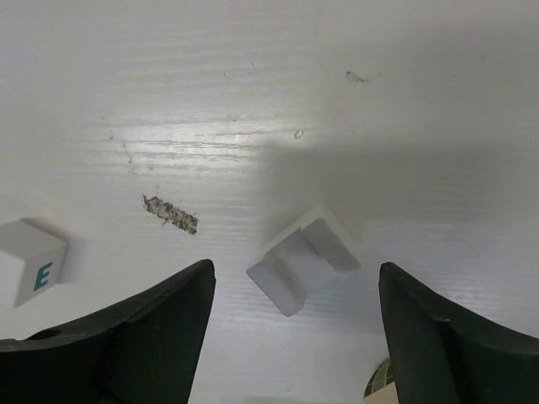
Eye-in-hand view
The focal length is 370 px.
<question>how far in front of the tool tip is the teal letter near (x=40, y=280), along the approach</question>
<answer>The teal letter near (x=40, y=280): 0.018 metres.</answer>
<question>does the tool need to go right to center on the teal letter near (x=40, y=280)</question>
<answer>No.</answer>
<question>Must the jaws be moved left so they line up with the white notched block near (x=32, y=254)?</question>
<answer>Yes.</answer>
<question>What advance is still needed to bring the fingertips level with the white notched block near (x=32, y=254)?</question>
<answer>Still 0.021 metres.</answer>
